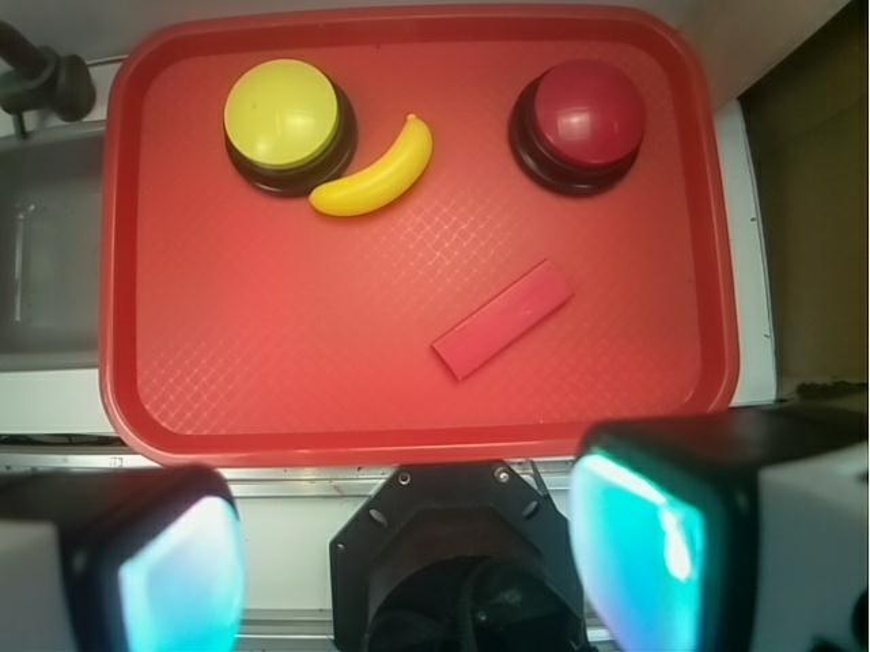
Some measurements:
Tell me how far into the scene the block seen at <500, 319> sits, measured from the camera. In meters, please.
0.280 m
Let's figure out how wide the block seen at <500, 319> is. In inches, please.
1.1 in
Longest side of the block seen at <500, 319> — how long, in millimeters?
93 mm
